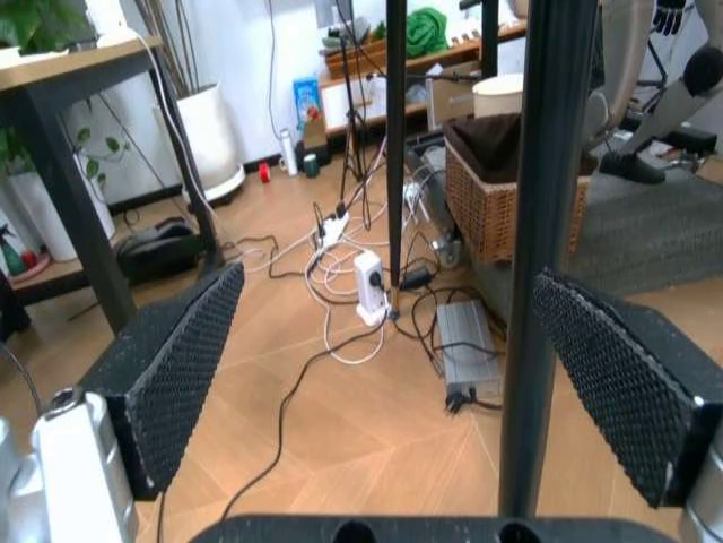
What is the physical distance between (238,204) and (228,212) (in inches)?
3.55

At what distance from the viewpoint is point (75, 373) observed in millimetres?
1340

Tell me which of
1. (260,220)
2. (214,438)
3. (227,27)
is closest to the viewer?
(214,438)

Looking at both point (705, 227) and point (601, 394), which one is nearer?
point (601, 394)

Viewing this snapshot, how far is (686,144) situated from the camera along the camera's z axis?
54.68 inches

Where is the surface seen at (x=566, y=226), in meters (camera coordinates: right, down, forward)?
(0.177, -0.028, 0.309)

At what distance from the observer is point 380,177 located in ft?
6.730

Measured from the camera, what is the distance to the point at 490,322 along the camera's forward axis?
1098 millimetres

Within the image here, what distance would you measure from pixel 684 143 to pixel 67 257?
10.151 feet

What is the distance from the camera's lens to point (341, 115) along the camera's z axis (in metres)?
2.272

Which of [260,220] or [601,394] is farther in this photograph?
[260,220]

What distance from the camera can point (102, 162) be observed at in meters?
2.404

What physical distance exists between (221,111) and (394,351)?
167.6cm

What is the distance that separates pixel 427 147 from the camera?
1884 millimetres

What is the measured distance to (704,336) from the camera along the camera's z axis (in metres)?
0.923

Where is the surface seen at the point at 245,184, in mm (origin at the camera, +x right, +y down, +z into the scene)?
(-763, -436, 2467)

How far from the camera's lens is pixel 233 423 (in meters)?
1.024

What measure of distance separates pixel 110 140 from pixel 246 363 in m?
1.566

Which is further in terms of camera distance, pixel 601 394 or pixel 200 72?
pixel 200 72

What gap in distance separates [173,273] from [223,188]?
0.626 m

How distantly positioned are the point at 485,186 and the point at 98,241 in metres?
0.942

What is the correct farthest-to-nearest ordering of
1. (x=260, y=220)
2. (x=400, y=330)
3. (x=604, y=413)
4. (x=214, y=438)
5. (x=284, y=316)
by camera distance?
(x=260, y=220), (x=284, y=316), (x=400, y=330), (x=214, y=438), (x=604, y=413)

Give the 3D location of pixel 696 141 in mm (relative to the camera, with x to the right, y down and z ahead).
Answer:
(1258, -359, 1356)
